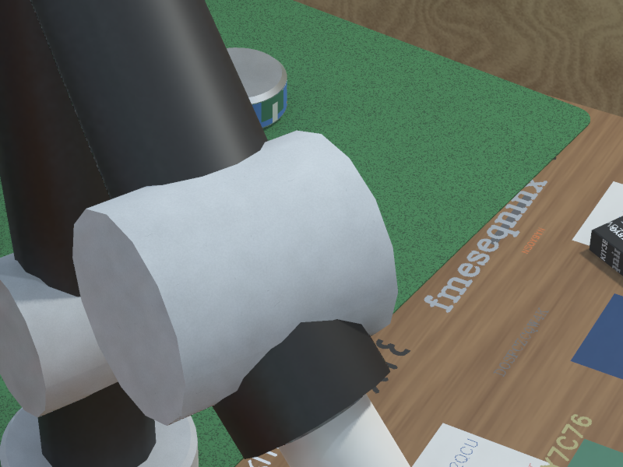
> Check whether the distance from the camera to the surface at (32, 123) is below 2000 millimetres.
Yes.
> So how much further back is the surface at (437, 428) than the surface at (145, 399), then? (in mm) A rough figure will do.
465 millimetres, approximately.
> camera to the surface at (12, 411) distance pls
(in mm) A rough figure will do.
Estimated at 1261 millimetres.
